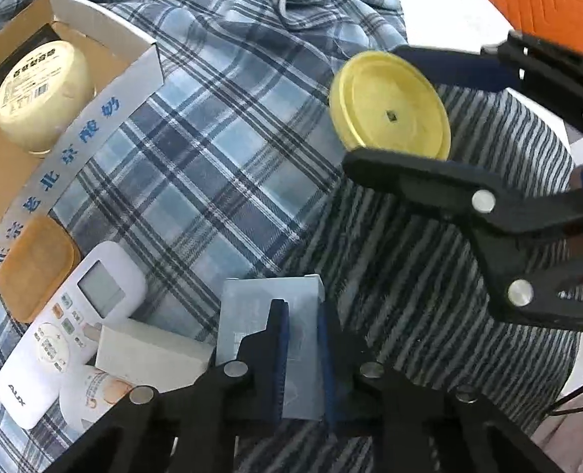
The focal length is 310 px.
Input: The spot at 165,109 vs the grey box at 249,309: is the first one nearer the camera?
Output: no
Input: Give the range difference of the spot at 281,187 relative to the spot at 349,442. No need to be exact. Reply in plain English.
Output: The spot at 281,187 is more remote from the camera than the spot at 349,442 by 0.05 m.
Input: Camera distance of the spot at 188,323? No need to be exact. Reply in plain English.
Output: The spot at 188,323 appears at a camera distance of 0.16 m.
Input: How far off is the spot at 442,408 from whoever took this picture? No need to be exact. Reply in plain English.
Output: Seen from the camera, the spot at 442,408 lies at a depth of 0.06 m.
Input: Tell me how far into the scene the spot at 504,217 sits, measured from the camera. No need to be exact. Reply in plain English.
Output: Seen from the camera, the spot at 504,217 lies at a depth of 0.07 m.
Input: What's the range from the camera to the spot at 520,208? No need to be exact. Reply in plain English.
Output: The depth of the spot at 520,208 is 0.07 m.
